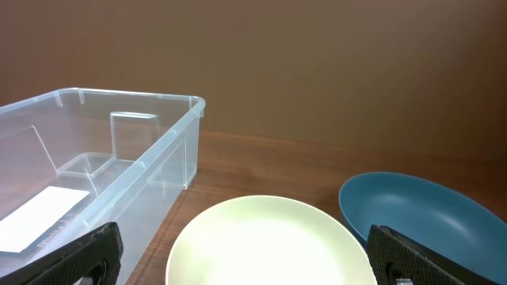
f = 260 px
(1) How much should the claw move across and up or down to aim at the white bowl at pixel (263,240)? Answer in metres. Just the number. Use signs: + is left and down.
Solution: (-0.015, 0.183)
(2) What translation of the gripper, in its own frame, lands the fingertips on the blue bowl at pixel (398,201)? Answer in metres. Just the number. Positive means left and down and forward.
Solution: (-0.235, 0.186, 0.262)
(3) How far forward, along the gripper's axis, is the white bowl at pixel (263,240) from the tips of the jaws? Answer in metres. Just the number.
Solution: 0.177
